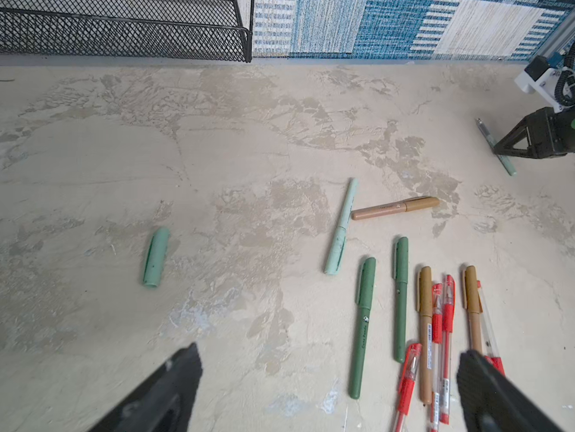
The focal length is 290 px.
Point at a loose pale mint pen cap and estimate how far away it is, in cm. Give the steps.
Pixel: (157, 257)
Endpoints: (150, 287), (161, 227)
Span in pixels = sqrt((161 - 150)^2 + (287 - 227)^2) = 61 px
True span: about 5.8 cm
Depth = focal length * true span / span in pixels = 290 * 5.8 / 61 = 27.6 cm
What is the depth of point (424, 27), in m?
0.598
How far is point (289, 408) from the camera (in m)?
0.269
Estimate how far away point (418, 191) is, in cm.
43.8
